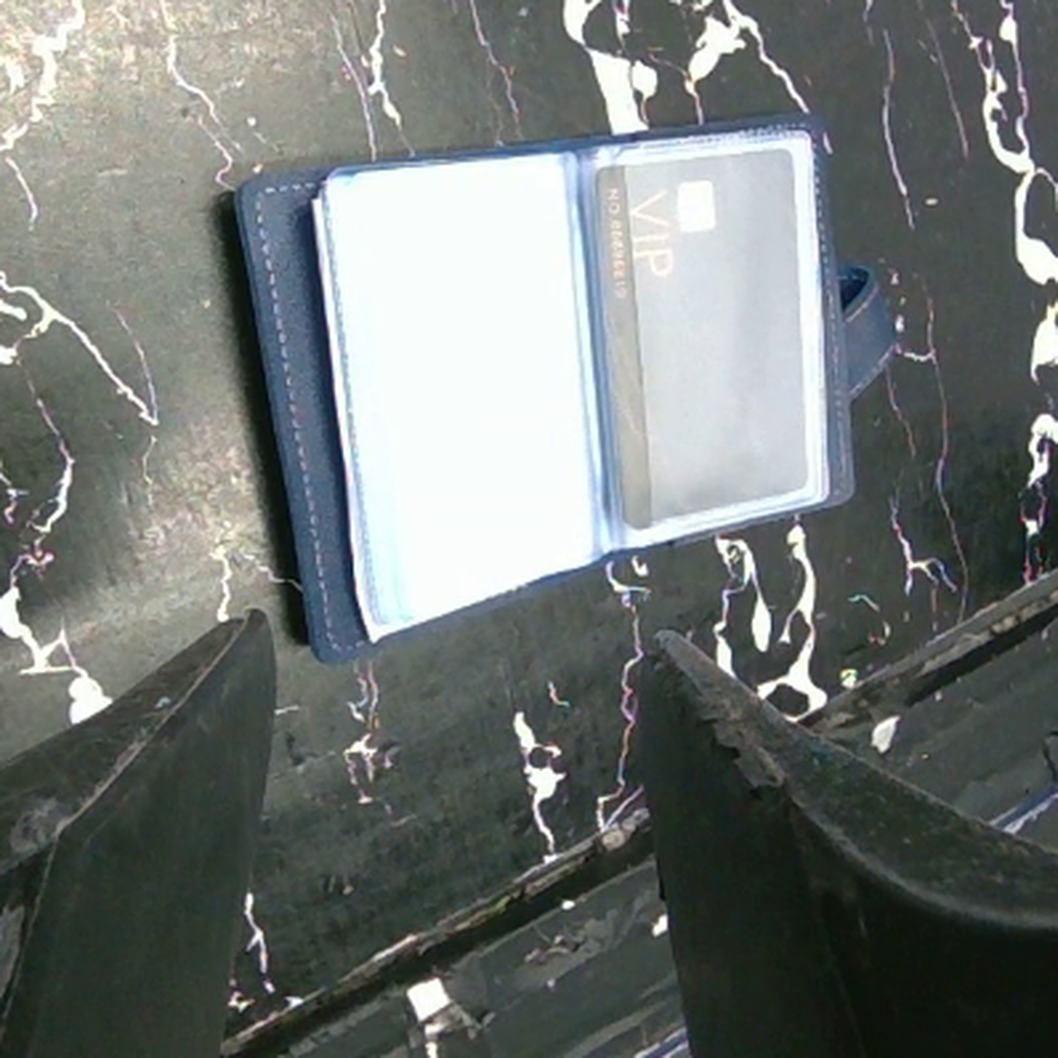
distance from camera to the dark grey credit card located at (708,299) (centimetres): 27.7
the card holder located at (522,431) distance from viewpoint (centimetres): 26.1
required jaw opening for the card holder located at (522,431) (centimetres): 9.6
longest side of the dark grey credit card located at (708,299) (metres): 0.085
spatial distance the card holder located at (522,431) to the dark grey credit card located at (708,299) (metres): 0.058
